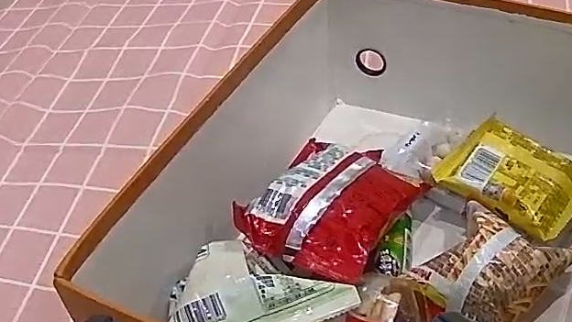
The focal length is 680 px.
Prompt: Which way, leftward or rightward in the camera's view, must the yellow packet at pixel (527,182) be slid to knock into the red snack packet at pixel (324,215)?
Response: leftward

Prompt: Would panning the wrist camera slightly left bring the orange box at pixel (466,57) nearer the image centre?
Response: no

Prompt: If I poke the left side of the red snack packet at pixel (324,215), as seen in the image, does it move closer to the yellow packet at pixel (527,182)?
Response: yes

